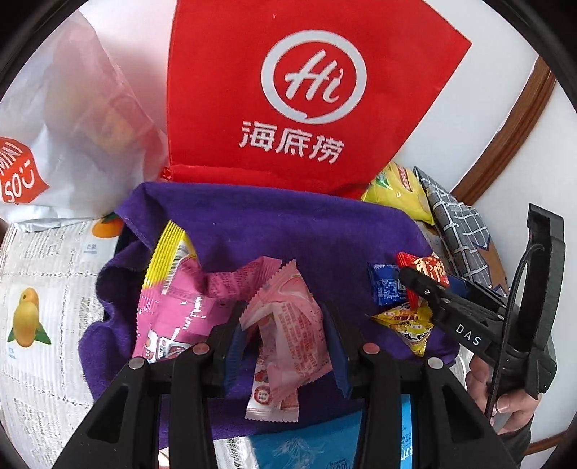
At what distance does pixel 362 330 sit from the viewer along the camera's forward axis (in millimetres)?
197

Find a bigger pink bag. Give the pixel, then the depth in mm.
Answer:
(169, 314), 106 mm

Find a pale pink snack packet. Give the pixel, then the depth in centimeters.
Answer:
[285,317], 10.0 centimeters

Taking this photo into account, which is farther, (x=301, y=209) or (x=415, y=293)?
(x=301, y=209)

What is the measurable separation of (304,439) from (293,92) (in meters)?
0.234

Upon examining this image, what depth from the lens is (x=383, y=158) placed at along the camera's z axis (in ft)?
0.665

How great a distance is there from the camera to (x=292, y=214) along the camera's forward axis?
0.237m

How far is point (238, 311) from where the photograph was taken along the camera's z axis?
103mm

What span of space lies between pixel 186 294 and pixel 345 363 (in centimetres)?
8.6

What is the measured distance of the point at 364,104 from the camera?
0.150m

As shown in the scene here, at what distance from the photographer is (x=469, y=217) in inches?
15.56

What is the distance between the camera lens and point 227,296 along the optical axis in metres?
0.119

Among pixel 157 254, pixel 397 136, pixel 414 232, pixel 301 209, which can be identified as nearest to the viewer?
pixel 157 254

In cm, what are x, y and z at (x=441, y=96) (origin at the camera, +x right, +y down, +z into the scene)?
(28.2, -27.7, 24.8)

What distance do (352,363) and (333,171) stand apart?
0.623 feet

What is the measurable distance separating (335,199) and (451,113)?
1.143 ft

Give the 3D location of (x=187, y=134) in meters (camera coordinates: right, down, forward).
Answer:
(-0.083, -0.099, 0.157)

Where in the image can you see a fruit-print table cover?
[43, 288]

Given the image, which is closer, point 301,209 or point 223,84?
point 223,84

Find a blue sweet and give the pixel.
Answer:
(384, 285)

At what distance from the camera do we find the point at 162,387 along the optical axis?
62 mm

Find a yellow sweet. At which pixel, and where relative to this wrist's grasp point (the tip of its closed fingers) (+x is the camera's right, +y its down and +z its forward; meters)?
(407,324), offset (0.111, 0.032, 0.040)
